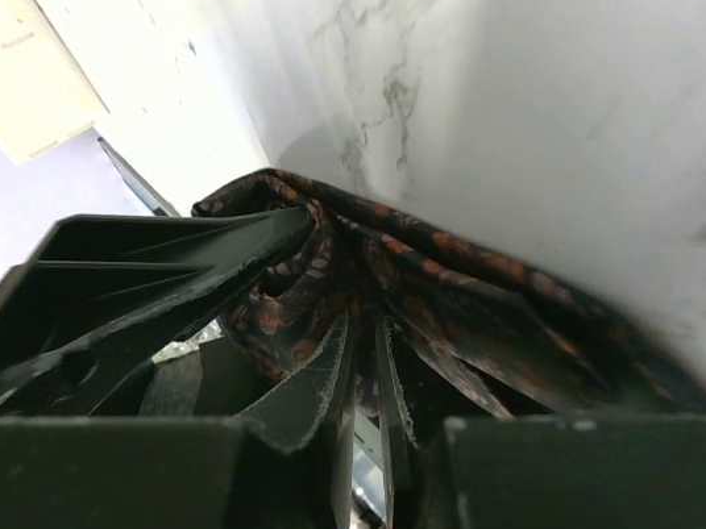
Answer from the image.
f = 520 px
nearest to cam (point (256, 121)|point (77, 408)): point (77, 408)
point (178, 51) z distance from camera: 19.8 cm
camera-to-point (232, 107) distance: 18.8 cm
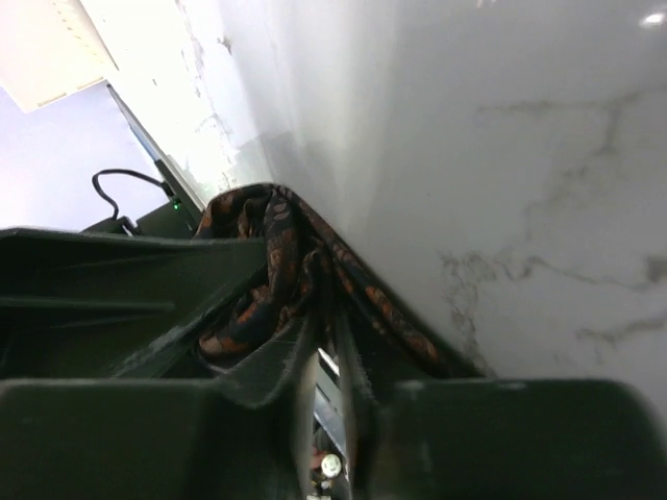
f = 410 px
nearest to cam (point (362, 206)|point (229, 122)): point (362, 206)
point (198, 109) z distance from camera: 18.6 cm
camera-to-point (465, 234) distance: 6.8 cm
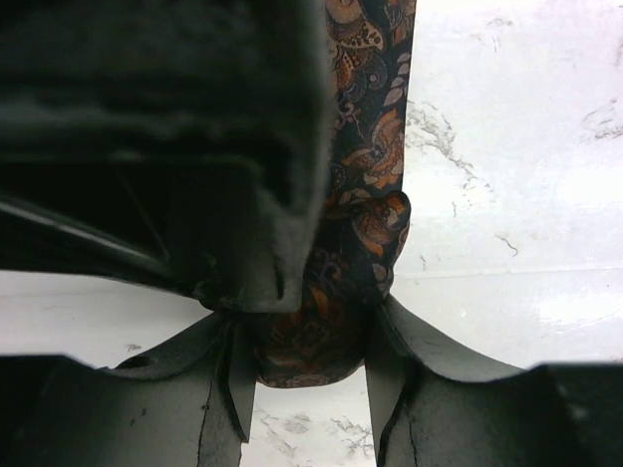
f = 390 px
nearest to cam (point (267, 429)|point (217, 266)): point (217, 266)
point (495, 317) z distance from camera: 17.3 cm
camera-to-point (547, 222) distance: 15.7 cm
